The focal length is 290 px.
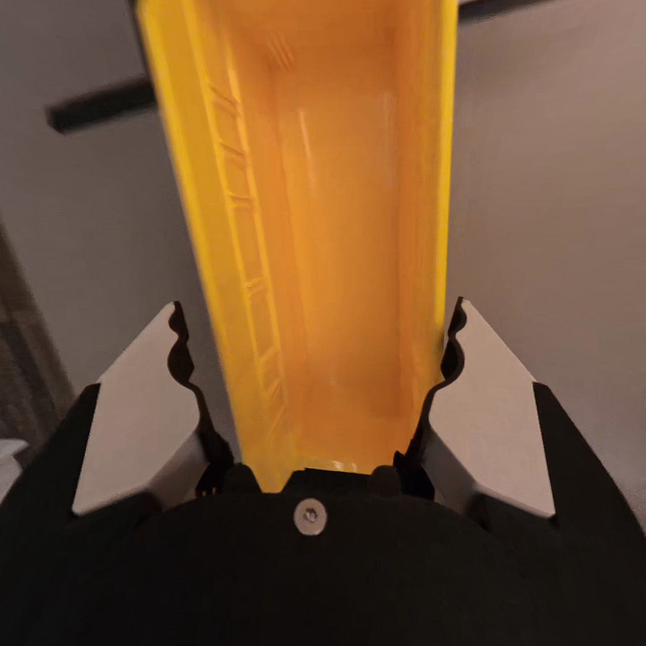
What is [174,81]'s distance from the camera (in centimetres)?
11.4

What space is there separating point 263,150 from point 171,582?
0.198 meters

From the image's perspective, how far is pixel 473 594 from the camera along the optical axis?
43mm

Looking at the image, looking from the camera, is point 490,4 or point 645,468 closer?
point 490,4

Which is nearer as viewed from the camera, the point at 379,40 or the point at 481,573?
the point at 481,573

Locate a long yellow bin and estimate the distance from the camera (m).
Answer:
(328, 235), 0.211 m

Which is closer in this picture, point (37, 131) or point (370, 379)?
point (370, 379)

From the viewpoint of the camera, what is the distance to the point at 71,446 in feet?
0.215

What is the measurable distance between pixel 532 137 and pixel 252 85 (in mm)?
221

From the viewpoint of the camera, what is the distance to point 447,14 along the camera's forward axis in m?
0.091

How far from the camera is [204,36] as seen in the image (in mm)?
128

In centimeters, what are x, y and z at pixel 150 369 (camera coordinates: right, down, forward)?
(-5.3, 1.4, 8.6)

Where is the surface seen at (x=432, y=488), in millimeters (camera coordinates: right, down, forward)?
(56, 84, 148)

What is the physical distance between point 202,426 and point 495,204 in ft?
0.940

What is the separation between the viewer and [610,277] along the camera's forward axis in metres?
0.251

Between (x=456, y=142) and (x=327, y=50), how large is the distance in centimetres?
13.4

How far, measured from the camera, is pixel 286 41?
0.528 ft

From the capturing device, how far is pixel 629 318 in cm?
25.7
